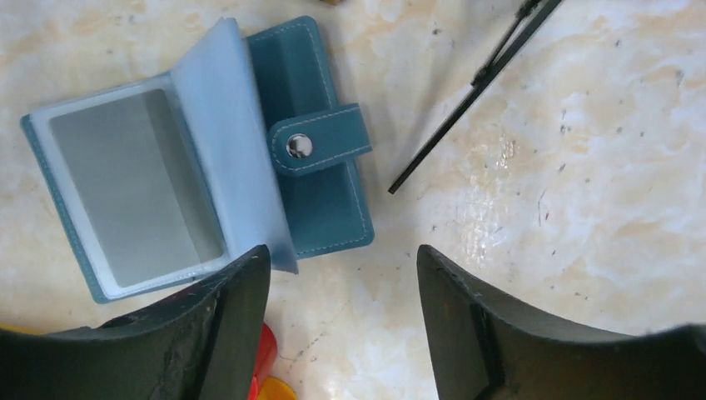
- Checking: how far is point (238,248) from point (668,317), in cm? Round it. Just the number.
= 21
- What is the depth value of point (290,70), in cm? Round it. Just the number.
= 17
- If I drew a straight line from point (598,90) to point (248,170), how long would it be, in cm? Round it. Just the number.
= 16
